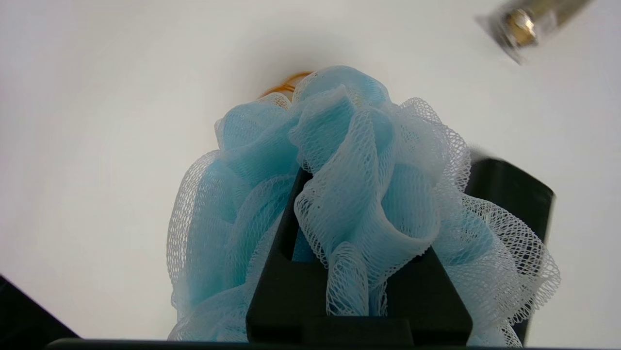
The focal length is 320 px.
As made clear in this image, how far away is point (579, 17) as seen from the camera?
0.317 metres

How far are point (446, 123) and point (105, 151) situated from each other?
32.4cm

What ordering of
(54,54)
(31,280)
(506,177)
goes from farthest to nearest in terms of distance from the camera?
(54,54)
(31,280)
(506,177)

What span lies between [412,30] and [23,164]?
0.398 meters

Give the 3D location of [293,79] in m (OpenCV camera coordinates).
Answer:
(-0.019, -0.094, 0.305)

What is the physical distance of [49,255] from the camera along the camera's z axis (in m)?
0.279

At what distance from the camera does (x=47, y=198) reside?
0.943ft

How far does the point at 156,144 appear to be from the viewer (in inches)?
11.60

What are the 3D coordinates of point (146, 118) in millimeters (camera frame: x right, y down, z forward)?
(-160, -56, 300)

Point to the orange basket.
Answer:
[284, 87]

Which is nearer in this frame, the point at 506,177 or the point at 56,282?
the point at 506,177

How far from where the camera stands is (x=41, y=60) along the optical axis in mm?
313

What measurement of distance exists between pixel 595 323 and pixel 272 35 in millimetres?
394

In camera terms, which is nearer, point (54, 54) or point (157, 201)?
point (157, 201)

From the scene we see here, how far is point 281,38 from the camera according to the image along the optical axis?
0.316 metres

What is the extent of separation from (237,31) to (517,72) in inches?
11.13

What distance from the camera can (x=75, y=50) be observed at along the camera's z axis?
0.317m

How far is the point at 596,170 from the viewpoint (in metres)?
0.293
